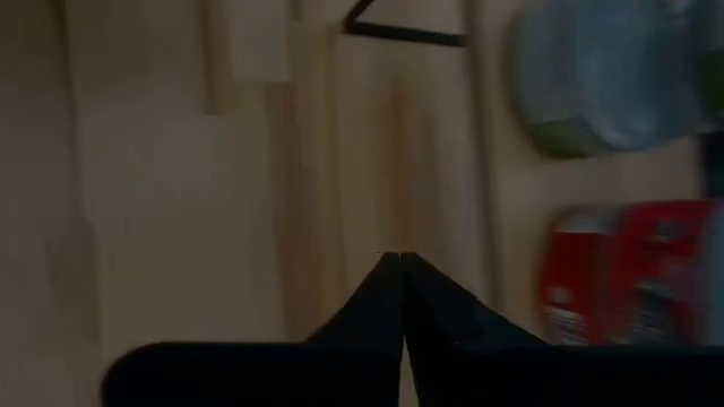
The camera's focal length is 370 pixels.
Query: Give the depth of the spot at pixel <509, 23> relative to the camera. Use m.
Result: Estimated at 0.394 m.
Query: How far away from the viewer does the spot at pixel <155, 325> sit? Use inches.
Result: 9.4 in.
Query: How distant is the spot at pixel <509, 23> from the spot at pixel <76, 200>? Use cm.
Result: Just about 42.2 cm.
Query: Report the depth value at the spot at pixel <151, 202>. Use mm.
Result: The spot at pixel <151, 202> sits about 240 mm away.
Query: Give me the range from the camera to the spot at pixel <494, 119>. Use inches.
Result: About 14.9 in.
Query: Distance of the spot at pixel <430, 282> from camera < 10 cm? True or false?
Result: True.
